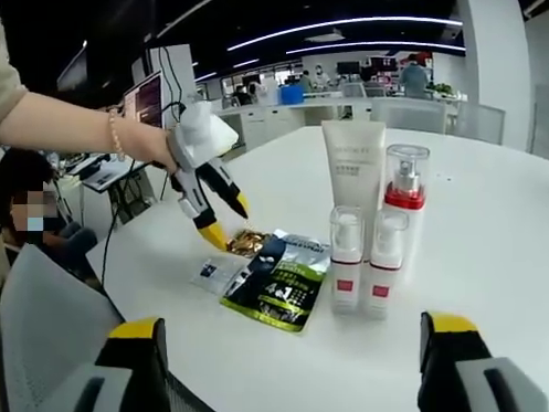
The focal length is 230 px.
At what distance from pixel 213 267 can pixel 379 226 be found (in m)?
0.254

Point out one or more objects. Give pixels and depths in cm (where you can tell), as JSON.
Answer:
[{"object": "table", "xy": [516, 271]}, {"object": "tall white tube", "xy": [354, 172], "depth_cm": 21.0}, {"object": "red collar", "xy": [405, 199], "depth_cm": 17.5}]

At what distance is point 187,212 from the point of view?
304 millimetres

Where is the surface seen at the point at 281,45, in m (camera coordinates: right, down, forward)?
(0.080, -3.984, 4.777)

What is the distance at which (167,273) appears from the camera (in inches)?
13.43

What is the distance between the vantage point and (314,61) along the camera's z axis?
4.991 meters

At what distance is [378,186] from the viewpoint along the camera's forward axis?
0.206m

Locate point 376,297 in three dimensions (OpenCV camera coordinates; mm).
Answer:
(94, 86, 190)

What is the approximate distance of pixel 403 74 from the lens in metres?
3.065

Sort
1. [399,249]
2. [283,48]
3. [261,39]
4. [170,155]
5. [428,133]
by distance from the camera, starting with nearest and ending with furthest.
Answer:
[399,249], [170,155], [428,133], [261,39], [283,48]

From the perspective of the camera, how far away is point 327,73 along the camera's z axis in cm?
498.5

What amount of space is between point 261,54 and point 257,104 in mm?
3049

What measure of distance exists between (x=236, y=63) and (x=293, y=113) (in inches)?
151.28

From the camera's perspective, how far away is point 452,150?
0.635 m

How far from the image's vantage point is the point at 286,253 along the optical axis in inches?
13.05

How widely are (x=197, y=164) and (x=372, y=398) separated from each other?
31.9 centimetres

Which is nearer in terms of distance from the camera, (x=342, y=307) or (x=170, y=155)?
(x=342, y=307)

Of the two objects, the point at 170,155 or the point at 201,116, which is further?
the point at 170,155
